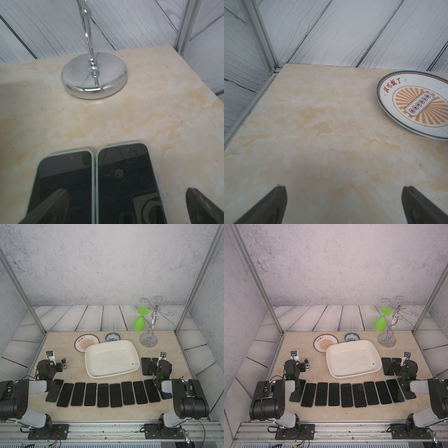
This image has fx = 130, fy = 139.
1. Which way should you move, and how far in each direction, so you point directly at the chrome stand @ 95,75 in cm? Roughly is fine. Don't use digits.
left seven centimetres; up four centimetres
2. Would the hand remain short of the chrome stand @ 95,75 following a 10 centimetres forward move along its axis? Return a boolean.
true
